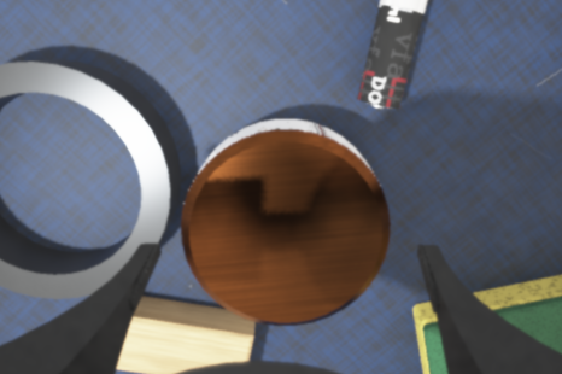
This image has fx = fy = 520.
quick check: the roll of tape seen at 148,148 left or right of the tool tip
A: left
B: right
A
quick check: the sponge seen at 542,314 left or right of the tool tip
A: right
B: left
A
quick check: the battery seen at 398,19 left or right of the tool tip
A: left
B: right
B
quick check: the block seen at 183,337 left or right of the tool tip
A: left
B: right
A
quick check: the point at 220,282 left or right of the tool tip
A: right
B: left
B
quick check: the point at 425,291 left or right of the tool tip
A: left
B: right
B
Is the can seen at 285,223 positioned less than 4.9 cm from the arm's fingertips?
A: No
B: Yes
B
